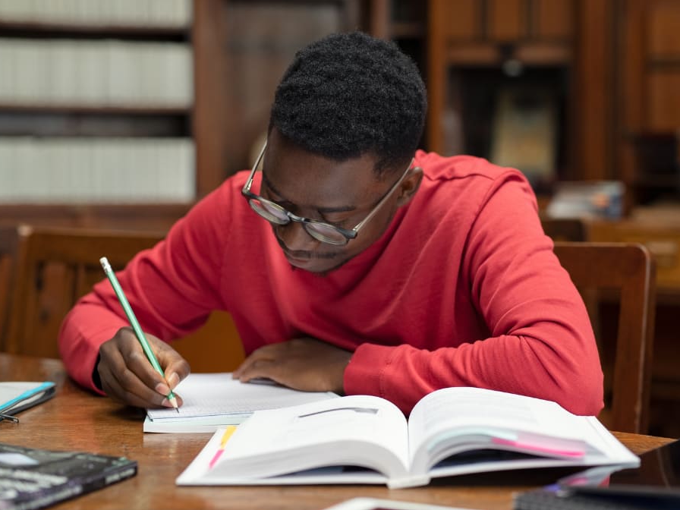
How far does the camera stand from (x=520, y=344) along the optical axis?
42.1 inches

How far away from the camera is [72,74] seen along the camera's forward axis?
4.06m

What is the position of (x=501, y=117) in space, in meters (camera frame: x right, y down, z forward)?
(0.66, -0.56, 3.86)

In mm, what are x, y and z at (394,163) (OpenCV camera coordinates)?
(69, -117, 1209)

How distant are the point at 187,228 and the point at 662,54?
8.64ft

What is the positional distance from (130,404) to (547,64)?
3038 millimetres

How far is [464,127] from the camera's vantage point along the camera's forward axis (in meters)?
3.90

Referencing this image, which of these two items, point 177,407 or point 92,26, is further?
point 92,26

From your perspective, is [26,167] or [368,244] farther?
[26,167]

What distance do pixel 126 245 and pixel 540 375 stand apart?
905mm

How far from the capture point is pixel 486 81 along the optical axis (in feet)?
12.9

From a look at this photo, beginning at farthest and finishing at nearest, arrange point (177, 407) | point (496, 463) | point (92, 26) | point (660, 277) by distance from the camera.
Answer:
point (92, 26), point (660, 277), point (177, 407), point (496, 463)

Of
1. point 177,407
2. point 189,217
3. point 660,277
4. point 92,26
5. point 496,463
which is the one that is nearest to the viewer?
point 496,463

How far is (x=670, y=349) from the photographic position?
123 inches

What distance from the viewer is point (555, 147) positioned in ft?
12.5

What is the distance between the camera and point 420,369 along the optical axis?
1099mm

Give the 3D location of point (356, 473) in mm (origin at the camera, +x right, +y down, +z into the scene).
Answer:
(15, 197, 858)

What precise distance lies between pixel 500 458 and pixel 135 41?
3.72 metres

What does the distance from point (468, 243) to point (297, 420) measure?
44cm

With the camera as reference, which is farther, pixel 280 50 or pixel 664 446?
pixel 280 50

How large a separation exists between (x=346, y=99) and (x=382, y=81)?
0.20ft

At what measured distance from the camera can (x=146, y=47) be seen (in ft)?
13.4

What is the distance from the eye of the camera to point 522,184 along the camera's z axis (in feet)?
4.56
